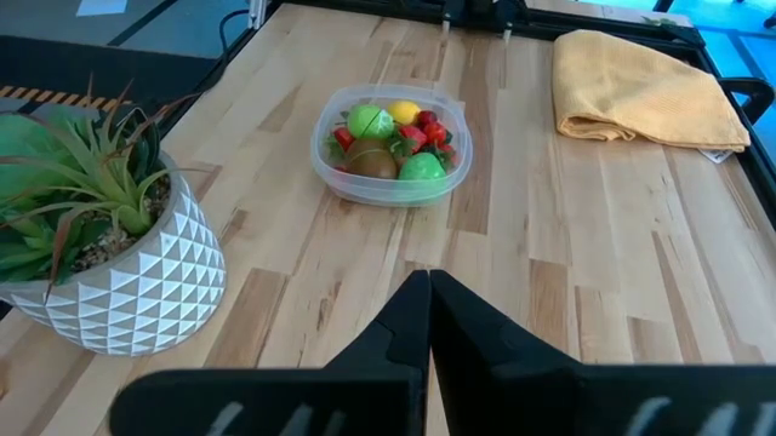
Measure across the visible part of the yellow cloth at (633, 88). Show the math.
Actual size ≈ 22.6 cm
Opposite edges: (553, 81), (724, 96)
Apparent size = √((724 − 553)² + (96 − 81)²) = 172 px
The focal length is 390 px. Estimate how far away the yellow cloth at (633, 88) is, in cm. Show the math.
Depth = focal length × actual size ÷ apparent size = 390 × 22.6 ÷ 172 = 51.2 cm
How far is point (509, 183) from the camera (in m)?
0.46
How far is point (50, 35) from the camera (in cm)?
203.4
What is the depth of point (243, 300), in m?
0.35
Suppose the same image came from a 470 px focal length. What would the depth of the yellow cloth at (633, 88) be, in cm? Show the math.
Depth = focal length × actual size ÷ apparent size = 470 × 22.6 ÷ 172 = 61.8 cm
